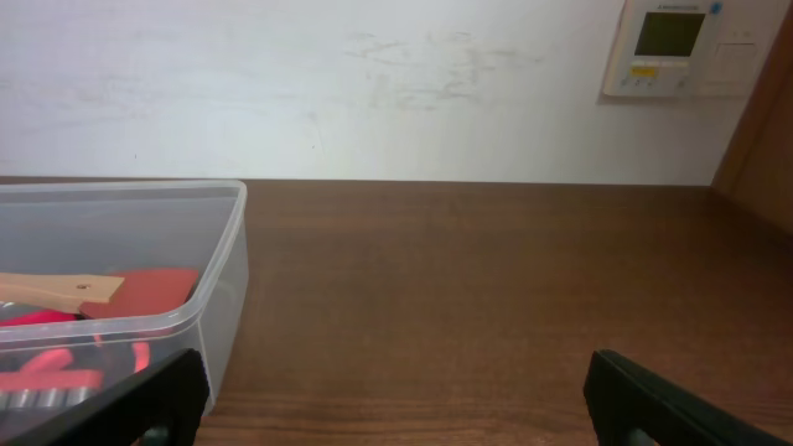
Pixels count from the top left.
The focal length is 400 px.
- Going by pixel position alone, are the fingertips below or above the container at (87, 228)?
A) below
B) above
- A
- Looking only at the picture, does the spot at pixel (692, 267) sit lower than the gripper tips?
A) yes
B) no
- B
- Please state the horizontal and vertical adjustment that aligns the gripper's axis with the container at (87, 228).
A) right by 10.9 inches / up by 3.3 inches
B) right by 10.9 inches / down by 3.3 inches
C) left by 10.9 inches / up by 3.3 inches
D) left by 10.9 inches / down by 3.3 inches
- D
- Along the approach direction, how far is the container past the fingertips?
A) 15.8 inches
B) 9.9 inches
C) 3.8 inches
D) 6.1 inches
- B
